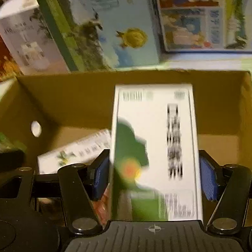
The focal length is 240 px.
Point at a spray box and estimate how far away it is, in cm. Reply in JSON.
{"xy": [156, 151], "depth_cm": 12.6}
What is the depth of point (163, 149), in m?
0.127
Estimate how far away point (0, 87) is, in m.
0.537
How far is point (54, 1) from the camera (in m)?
0.381
